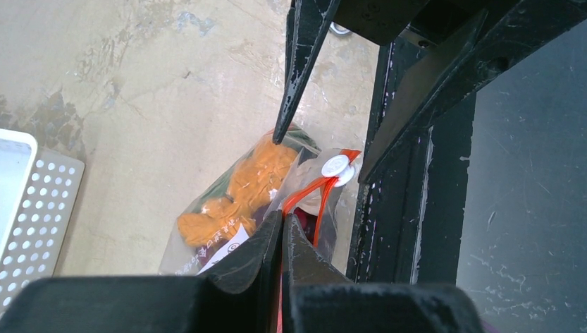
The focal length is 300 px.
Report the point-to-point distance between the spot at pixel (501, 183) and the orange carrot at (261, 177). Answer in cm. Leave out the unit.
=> 29.3
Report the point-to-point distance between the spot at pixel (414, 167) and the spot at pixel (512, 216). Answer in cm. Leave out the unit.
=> 12.6
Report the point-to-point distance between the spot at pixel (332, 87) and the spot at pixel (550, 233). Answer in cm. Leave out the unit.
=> 31.3
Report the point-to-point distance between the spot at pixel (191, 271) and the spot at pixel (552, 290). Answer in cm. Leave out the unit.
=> 38.7
